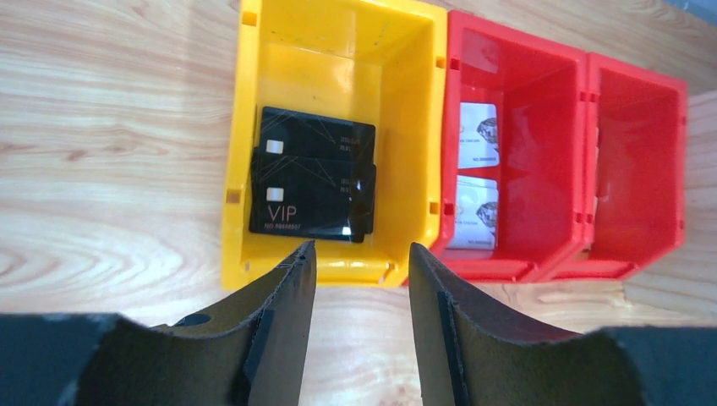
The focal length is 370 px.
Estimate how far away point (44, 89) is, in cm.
21.4
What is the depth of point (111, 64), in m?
0.23
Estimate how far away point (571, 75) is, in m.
0.27
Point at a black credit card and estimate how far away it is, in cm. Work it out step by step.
Position in the image: (299, 134)
Endpoints: (314, 158), (319, 116)
Size in the image = √((319 - 314)² + (158 - 116)²) = 42 px
Real size ≈ 3.1 cm
Distance from the camera = focal length · real size / size in the image = 370 · 3.1 / 42 = 27.3 cm
